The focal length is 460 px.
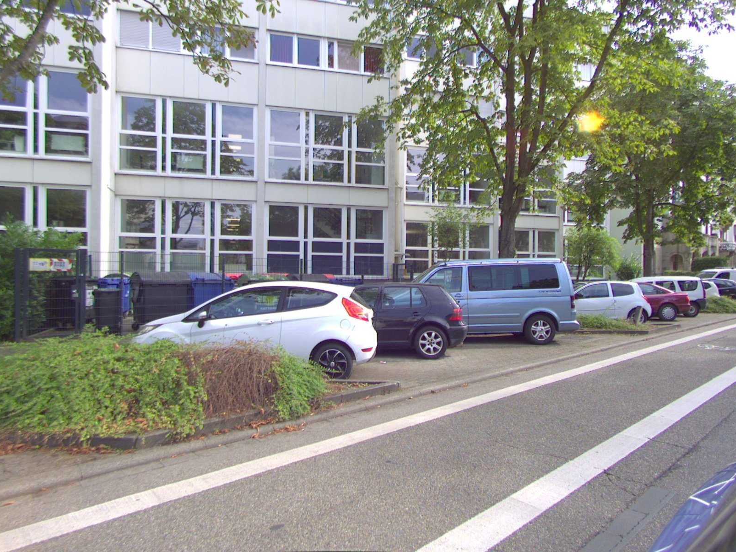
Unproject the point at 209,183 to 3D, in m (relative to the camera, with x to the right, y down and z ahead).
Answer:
(-6.11, -3.40, 17.14)

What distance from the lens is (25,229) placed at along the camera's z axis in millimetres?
12373

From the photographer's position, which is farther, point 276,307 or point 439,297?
point 439,297

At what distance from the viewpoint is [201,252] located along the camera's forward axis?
17241 mm

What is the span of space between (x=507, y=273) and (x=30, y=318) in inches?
410

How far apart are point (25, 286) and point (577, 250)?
29244mm

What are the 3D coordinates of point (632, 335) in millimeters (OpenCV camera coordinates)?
(6704, 1446, 12122)

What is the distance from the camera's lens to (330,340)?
676 centimetres

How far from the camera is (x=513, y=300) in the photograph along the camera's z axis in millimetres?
10847

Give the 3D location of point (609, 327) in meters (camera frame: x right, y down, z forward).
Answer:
(6.61, 1.35, 13.06)

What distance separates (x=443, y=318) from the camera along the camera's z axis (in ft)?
28.6

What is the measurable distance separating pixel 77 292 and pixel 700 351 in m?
13.2

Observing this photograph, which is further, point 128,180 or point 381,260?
point 381,260

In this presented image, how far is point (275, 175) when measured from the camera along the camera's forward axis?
18.3 m

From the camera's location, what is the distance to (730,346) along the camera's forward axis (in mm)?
10678

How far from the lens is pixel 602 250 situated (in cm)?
3049

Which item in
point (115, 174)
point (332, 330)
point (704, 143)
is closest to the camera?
point (332, 330)

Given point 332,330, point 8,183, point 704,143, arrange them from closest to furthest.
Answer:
1. point 332,330
2. point 8,183
3. point 704,143

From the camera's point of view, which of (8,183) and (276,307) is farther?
(8,183)

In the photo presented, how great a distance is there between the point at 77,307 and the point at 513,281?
32.2 feet

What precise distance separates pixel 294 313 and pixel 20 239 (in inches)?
309

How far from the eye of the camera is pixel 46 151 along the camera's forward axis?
14117 mm

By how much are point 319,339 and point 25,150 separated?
1396 cm
